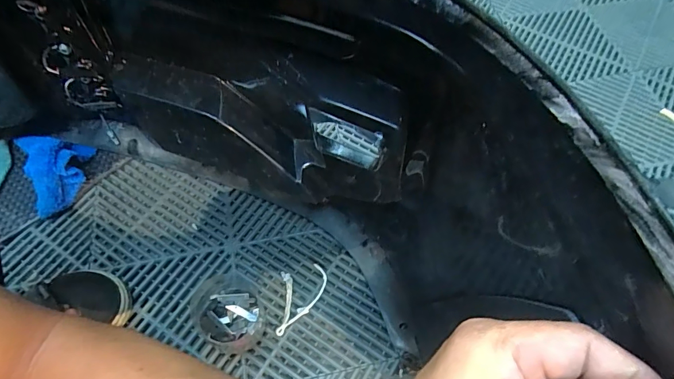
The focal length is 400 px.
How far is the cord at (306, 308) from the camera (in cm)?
55.4
